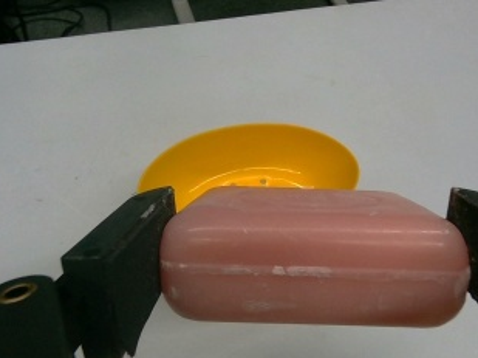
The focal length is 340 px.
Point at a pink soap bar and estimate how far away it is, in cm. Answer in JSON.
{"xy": [313, 258], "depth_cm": 7.3}
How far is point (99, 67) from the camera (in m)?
0.306
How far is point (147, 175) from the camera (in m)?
0.187
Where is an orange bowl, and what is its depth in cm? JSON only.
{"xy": [251, 158], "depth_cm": 22.5}
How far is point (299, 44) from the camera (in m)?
0.356
